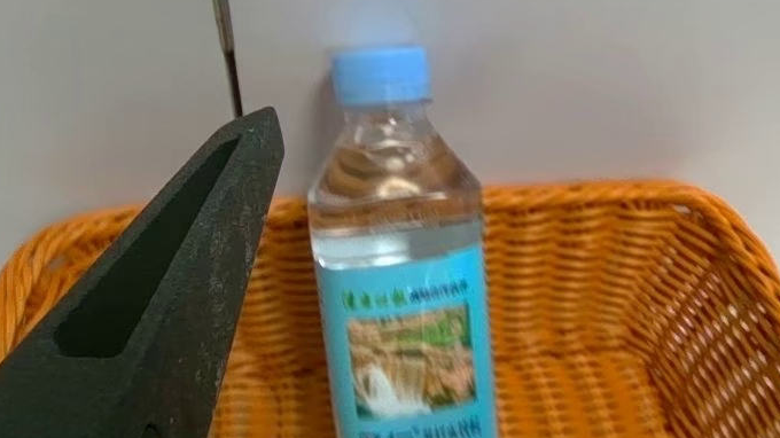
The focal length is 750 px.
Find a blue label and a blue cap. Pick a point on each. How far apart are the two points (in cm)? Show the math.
Blue label: at (406, 334), depth ~ 24.6 cm
Blue cap: at (381, 73), depth ~ 25.4 cm
Offset across the image ~ 8.8 cm
Depth offset = 25.4 - 24.6 = 0.8 cm
Distance = sqrt(offset across the image**2 + depth offset**2) = sqrt(8.8**2 + 0.8**2) = 8.8 cm
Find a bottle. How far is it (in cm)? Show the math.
Position in the image: (396, 190)
Edge pixels: (321, 305), (484, 293)
Span in pixels = sqrt((484 - 321)**2 + (305 - 293)**2) = 163 px
Real span ~ 5.4 cm
Distance from the camera = focal length * real span / span in pixels = 750 * 5.4 / 163 = 24.8 cm
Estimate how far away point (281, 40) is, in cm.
27.0
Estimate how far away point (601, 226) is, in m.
0.34
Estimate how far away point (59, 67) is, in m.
0.26
